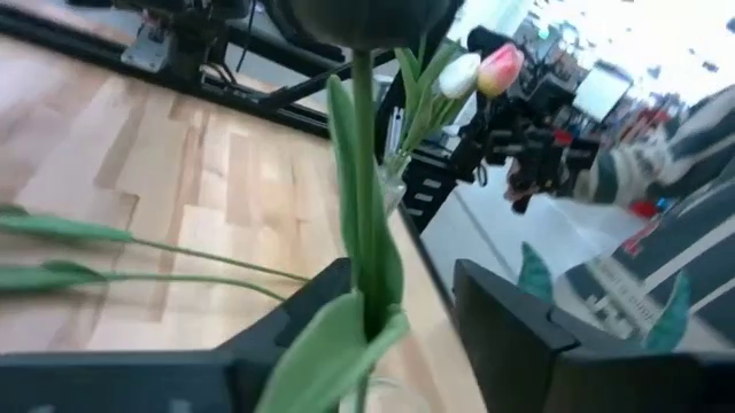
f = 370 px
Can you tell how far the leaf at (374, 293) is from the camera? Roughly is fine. Roughly 10 cm.
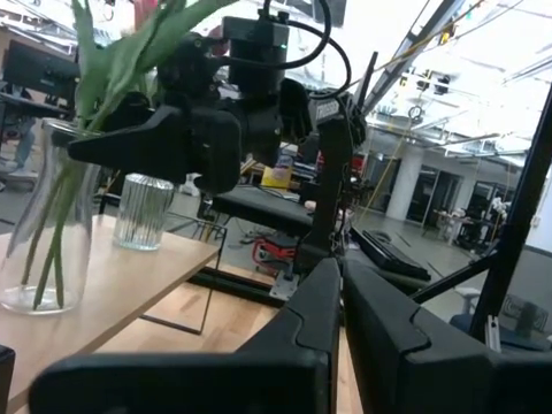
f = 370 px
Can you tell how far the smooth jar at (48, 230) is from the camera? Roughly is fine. Roughly 30 cm.
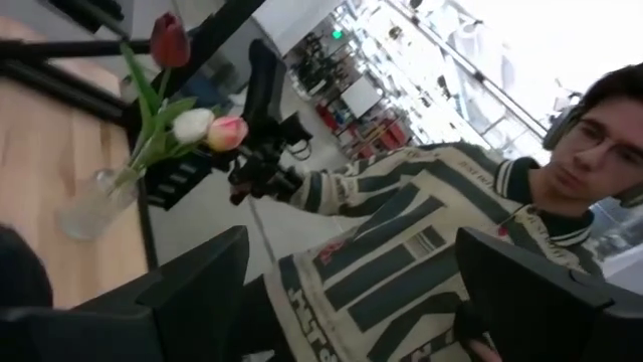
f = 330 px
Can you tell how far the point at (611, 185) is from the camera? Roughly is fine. Roughly 53 cm.
